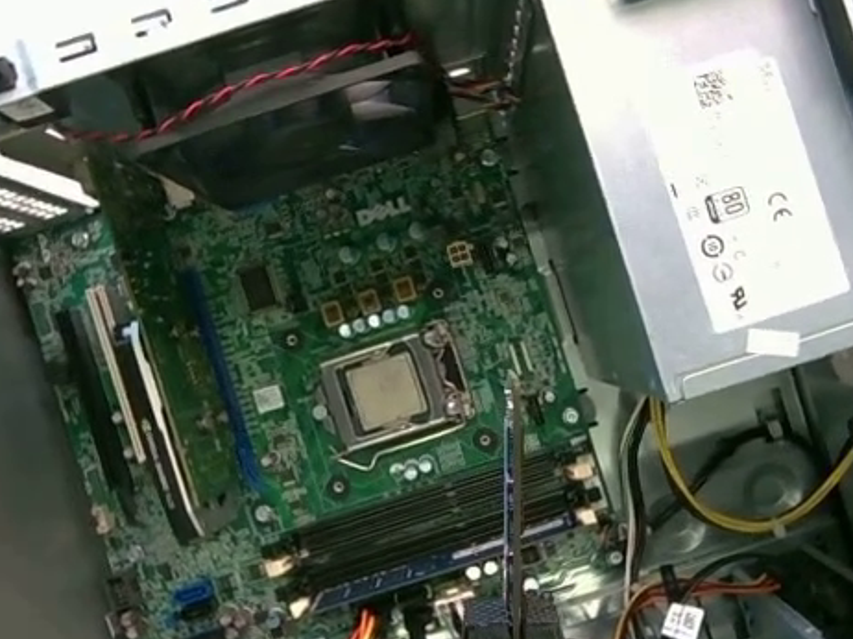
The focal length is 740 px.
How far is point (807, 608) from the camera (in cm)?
29.5
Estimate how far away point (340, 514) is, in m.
0.35
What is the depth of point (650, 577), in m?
0.35
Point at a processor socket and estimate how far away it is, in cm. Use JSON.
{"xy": [394, 390], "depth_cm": 35.1}
